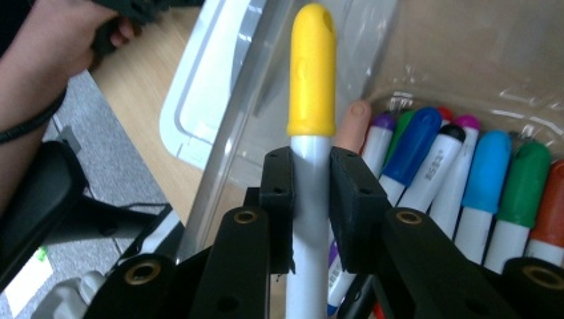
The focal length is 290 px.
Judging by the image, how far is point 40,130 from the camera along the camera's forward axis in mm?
313

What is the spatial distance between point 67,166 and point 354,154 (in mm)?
349

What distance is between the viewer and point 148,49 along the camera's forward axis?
30.6 cm

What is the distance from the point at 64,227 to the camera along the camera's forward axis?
0.39m

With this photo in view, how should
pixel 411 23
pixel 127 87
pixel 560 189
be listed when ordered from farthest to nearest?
pixel 127 87, pixel 411 23, pixel 560 189

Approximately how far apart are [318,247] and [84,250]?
1368 millimetres

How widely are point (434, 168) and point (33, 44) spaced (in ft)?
1.13

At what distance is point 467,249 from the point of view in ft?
0.53

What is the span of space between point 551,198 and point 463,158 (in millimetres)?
45

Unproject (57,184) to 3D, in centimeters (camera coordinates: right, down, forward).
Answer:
(-24.8, 2.8, 31.8)

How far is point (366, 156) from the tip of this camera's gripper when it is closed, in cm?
8.3

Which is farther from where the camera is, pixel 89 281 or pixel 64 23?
pixel 89 281

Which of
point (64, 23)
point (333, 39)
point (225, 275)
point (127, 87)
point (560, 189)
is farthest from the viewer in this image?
point (127, 87)

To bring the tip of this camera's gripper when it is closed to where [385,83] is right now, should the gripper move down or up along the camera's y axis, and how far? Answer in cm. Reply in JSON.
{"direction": "up", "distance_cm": 6.2}

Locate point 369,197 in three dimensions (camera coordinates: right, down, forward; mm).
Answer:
(23, 10, 74)

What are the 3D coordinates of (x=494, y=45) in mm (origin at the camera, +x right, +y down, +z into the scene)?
(140, -75, 189)

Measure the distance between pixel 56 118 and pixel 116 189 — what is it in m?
0.56

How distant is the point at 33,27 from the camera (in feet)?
0.85

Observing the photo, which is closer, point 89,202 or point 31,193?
point 31,193

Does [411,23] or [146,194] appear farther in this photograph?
[146,194]

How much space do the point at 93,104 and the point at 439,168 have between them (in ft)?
4.78

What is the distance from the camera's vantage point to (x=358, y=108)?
0.592 ft

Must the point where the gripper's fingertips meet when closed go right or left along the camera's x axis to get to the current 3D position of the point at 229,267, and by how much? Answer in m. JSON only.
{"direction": "left", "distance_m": 0.019}

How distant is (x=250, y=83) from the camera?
0.10 m

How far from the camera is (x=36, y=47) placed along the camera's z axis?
0.860 feet

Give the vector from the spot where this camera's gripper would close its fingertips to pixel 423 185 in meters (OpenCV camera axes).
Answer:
(0.073, 0.009, 0.054)

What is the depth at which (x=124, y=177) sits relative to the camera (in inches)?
44.73
